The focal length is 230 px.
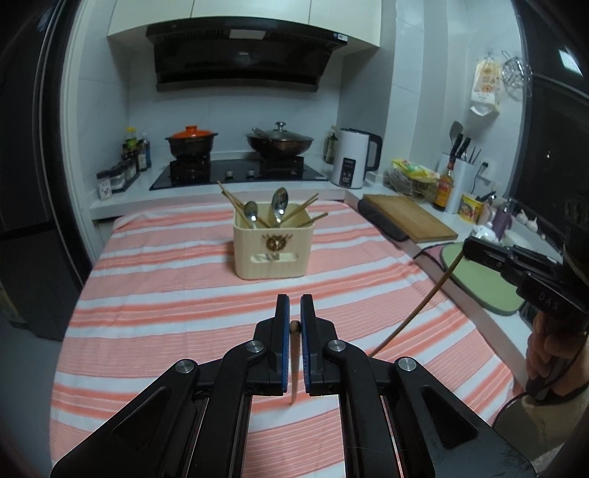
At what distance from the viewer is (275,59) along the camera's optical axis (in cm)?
85.0

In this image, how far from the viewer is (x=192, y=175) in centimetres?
88.1

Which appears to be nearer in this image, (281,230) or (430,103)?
(281,230)

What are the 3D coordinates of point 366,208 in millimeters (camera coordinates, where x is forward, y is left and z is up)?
(754, -258, 121)

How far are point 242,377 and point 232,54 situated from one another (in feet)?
3.973

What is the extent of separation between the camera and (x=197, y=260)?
506mm

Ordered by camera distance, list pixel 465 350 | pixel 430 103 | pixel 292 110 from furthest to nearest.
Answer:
pixel 292 110
pixel 430 103
pixel 465 350

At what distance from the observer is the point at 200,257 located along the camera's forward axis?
1.702ft

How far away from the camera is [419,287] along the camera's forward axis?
480 mm

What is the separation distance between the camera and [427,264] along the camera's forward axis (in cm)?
51.2

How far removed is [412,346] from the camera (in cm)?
34.9

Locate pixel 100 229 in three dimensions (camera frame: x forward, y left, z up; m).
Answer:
(0.648, 0.747, 0.052)

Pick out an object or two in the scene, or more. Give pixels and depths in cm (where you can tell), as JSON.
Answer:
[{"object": "striped cloth", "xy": [184, 294], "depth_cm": 41.4}, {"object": "clay pot", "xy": [191, 141], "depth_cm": 82.2}, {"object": "brown chopstick", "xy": [295, 367]}, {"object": "gas hob", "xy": [236, 172], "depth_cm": 95.3}, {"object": "cream utensil holder", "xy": [272, 250], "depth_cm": 44.5}, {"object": "white kettle", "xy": [355, 158], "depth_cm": 83.1}]

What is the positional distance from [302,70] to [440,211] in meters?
0.970

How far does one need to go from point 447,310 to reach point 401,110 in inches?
35.74

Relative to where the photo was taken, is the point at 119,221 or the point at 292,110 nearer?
the point at 119,221

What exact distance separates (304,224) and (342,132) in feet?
1.770

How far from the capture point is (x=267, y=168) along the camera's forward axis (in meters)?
1.009
